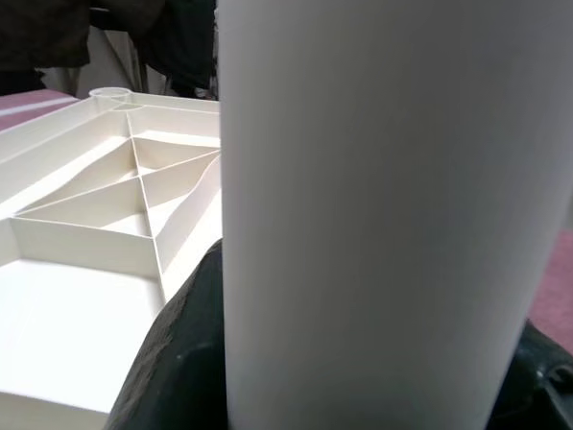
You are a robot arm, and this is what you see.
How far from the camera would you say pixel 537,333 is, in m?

It's about 0.063 meters away.

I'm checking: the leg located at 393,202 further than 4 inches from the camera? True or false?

false

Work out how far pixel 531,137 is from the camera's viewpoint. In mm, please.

Pixel 531,137 sits about 43 millimeters away.

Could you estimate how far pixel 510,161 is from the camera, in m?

It's roughly 0.044 meters from the lens.

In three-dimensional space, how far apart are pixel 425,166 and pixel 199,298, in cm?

Close to 4.1 centimeters.

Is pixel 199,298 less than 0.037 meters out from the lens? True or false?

false

